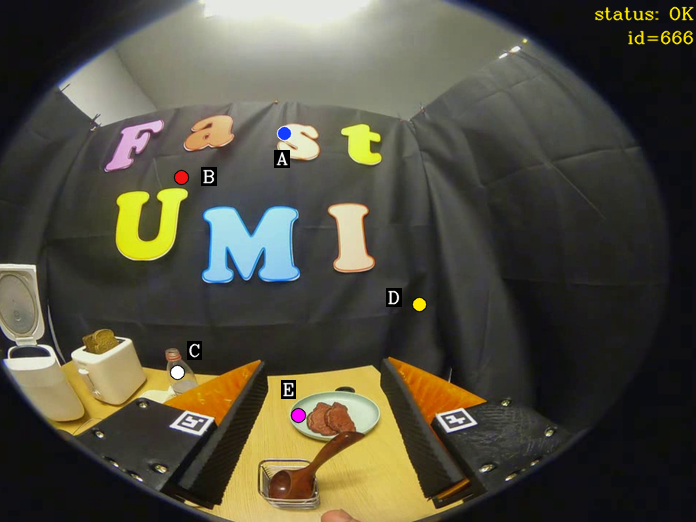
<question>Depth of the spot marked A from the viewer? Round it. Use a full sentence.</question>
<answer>From the lens, the spot marked A is about 86 cm away.</answer>
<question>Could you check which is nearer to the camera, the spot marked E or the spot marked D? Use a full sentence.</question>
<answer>In this photo, of the spot marked E and the spot marked D, the one closer to the camera is the spot marked E.</answer>
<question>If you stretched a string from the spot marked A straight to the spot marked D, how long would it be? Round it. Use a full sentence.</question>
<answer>Between the spot marked A and the spot marked D, the distance is 99 cm.</answer>
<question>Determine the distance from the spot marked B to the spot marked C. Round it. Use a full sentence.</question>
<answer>The distance separating the spot marked B and the spot marked C is roughly 78 cm.</answer>
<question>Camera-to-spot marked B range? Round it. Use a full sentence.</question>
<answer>The spot marked B has a depth from the camera of 68 cm.</answer>
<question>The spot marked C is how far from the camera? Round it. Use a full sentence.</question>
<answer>In camera coordinates, the spot marked C has a depth of 31 cm.</answer>
